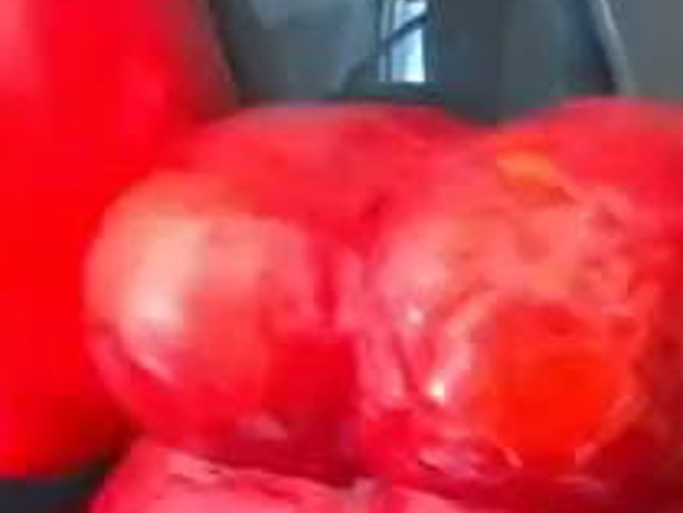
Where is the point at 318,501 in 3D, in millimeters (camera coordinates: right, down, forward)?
(-2, 20, 84)

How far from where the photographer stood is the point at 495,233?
78 millimetres

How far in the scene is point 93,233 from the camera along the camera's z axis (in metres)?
0.092

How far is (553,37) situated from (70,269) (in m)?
0.093

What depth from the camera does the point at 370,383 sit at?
0.261ft

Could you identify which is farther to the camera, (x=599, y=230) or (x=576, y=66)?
(x=576, y=66)

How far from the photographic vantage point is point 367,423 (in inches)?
3.16

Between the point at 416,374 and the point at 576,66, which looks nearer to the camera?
the point at 416,374

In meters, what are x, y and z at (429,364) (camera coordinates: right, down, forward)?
(0.006, 0.008, 0.077)

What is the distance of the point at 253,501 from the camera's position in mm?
84

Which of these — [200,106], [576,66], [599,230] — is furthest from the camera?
[576,66]

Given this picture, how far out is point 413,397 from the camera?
0.077 metres

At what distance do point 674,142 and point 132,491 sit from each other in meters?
0.052

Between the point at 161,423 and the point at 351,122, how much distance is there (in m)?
0.029

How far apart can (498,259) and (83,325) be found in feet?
0.117

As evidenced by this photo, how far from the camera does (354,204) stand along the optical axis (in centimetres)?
8.4

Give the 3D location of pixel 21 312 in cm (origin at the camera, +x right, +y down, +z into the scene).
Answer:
(-2.7, 0.5, 9.1)

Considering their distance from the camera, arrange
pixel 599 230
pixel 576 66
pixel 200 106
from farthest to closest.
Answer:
pixel 576 66 > pixel 200 106 > pixel 599 230

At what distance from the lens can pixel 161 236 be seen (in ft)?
0.273

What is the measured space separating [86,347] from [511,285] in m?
0.037

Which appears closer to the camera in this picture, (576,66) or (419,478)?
(419,478)

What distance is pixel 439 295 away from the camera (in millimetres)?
77

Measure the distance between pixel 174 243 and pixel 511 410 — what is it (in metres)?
0.029
